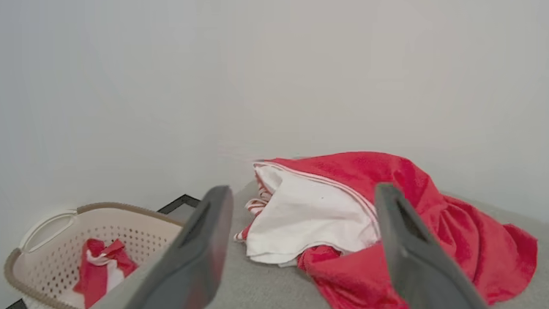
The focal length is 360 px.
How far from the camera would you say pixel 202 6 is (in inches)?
27.84

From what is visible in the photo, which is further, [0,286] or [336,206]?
[0,286]

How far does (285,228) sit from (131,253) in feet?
1.887

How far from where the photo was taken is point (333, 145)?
705 millimetres

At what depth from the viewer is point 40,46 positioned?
57.0cm

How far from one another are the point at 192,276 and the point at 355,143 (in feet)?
2.074

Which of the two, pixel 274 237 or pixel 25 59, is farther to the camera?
pixel 25 59

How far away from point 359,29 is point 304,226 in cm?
39.3

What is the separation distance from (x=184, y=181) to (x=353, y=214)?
0.711 metres

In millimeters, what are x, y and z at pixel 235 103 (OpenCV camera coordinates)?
(-82, -109, 769)

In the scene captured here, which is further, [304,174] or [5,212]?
[5,212]

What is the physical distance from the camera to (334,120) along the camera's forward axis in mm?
679

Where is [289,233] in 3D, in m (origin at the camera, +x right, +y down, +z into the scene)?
(0.014, 0.071, 0.326)

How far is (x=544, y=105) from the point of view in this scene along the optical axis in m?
0.509

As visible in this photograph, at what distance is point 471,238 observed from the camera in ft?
0.993

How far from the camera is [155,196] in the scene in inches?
36.11

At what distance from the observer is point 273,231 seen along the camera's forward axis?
0.329 meters
